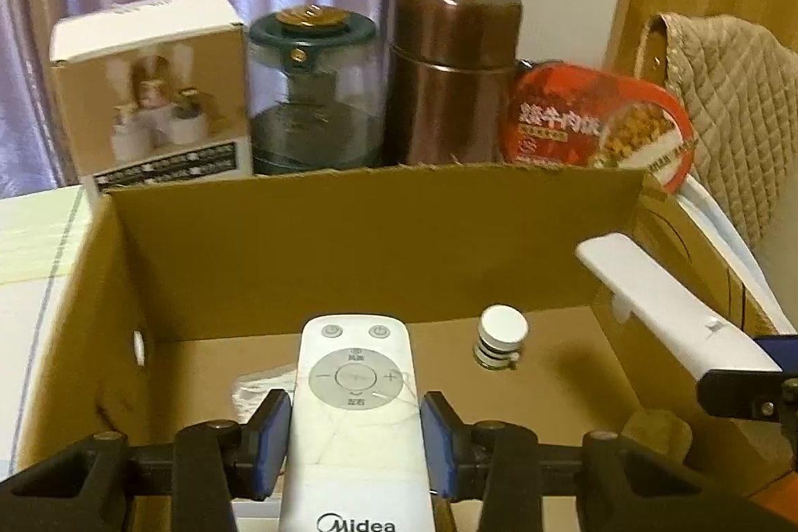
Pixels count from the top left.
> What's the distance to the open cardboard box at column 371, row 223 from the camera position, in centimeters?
29.1 cm
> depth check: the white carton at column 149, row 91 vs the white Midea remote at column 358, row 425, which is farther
The white carton
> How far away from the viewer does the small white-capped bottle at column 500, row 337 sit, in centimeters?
31.3 cm
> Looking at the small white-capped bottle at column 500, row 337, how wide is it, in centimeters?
3.0 cm
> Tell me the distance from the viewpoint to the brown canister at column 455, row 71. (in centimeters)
38.1 cm
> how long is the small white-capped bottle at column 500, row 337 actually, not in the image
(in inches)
1.7 in
